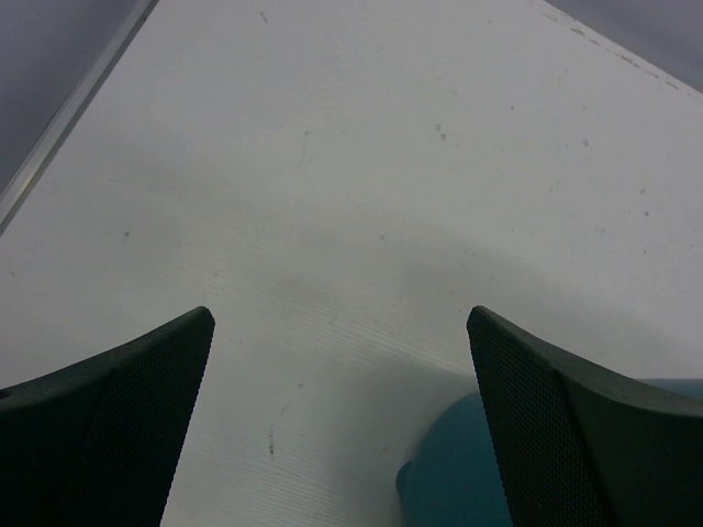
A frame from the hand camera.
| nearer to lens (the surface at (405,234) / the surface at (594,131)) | The surface at (405,234) |
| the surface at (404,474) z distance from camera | 36.5 cm |
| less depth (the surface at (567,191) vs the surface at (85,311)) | The surface at (85,311) |
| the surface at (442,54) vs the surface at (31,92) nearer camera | The surface at (31,92) |
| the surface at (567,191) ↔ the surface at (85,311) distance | 48.1 cm |
